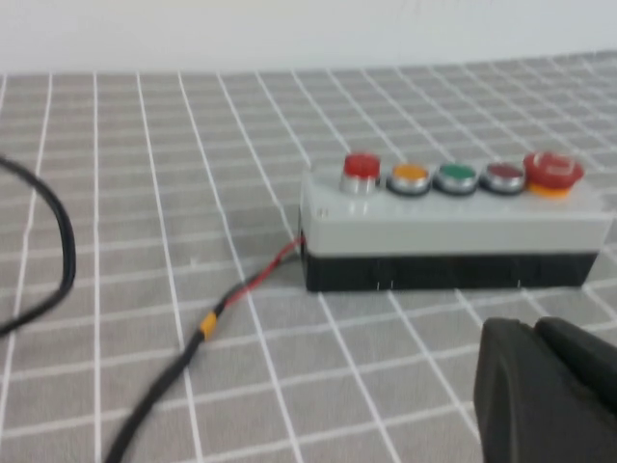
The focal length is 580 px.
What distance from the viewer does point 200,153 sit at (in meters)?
0.562

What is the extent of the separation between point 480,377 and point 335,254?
0.266 meters

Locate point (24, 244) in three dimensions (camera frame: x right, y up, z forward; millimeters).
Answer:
(-205, -4, 434)

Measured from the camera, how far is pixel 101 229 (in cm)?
45.4

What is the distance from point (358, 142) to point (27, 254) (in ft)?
1.079

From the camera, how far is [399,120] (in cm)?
64.9

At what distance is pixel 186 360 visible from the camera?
1.122ft

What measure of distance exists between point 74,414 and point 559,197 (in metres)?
0.332

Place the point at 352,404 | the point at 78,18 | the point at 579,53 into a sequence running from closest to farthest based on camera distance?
the point at 352,404 < the point at 78,18 < the point at 579,53

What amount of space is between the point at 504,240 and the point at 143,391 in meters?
0.246

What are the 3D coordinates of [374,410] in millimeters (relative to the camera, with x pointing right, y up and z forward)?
(40, -96, 326)

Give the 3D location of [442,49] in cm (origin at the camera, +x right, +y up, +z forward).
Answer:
(19.1, 25.9, 80.6)

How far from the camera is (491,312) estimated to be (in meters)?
0.398

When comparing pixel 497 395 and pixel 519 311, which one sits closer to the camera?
pixel 497 395

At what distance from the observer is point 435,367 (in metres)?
0.355

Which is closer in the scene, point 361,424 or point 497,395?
point 497,395

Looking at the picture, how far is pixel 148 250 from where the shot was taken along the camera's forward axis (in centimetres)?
43.5

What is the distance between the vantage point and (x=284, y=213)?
19.04 inches

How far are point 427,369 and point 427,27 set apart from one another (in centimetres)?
56.9

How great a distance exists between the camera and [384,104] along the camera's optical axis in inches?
26.87

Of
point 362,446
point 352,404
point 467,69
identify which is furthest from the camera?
point 467,69

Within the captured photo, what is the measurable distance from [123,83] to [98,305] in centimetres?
39.2

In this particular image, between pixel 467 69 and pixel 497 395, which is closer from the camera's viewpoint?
pixel 497 395
